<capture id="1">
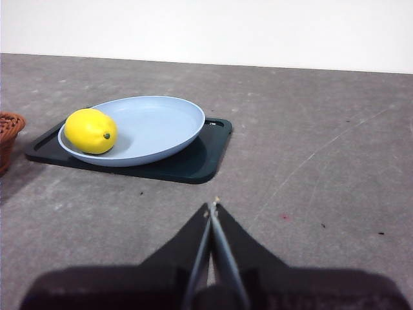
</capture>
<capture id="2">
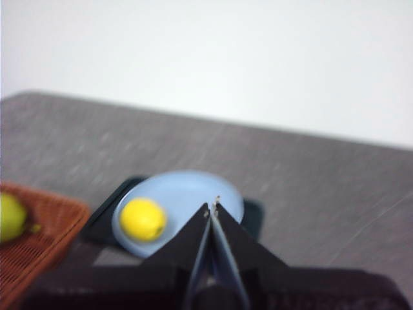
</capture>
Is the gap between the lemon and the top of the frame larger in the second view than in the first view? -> yes
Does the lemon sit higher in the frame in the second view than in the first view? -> no
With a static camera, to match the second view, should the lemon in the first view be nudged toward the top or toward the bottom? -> toward the bottom
